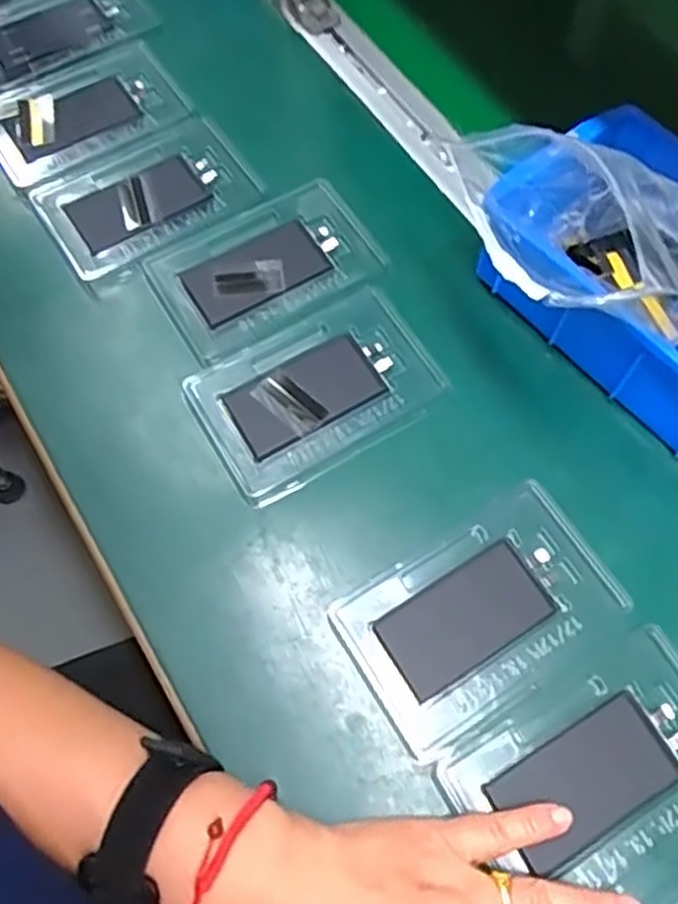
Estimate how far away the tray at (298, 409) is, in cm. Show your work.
Endpoints: (218, 455), (417, 338)
Physical size ≈ 13.1 cm
Apparent size = √((417 - 218)² + (455 - 338)²) = 231 px
Focal length ≈ 760 px
Distance = focal length × physical size / apparent size = 760 × 13.1 / 231 = 43.1 cm
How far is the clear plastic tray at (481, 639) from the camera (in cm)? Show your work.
Endpoints: (371, 690), (592, 550)
Physical size ≈ 13.0 cm
Apparent size = √((592 - 371)² + (690 - 550)²) = 262 px
Distance = focal length × physical size / apparent size = 760 × 13.0 / 262 = 37.7 cm
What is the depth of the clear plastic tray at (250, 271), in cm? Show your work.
Endpoints: (170, 317), (356, 219)
Physical size ≈ 12.9 cm
Apparent size = √((356 - 170)² + (317 - 219)²) = 210 px
Distance = focal length × physical size / apparent size = 760 × 12.9 / 210 = 46.7 cm
